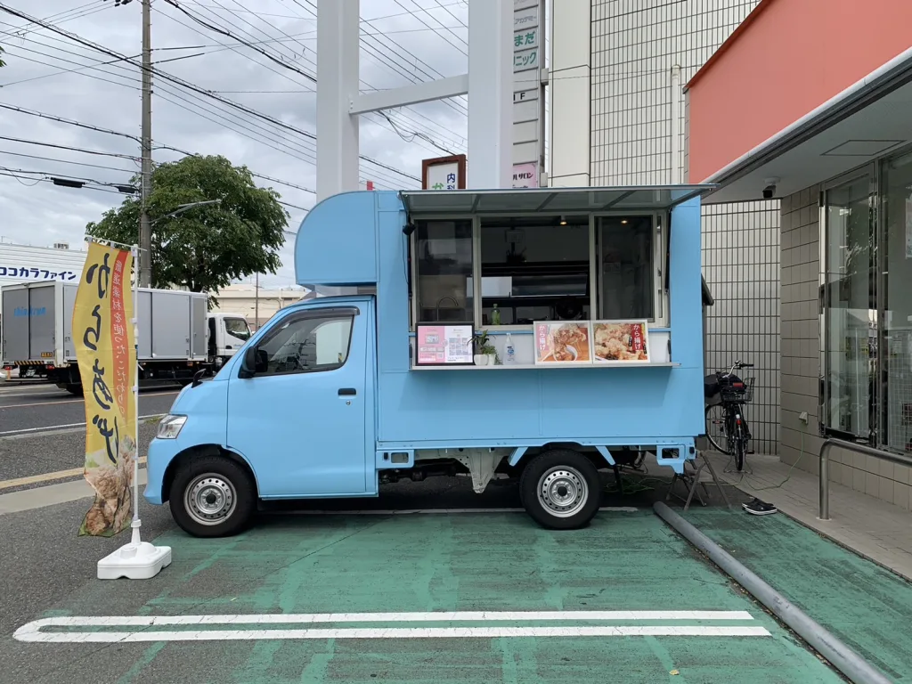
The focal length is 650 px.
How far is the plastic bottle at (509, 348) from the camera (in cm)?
569.1
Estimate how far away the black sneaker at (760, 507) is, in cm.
618.4
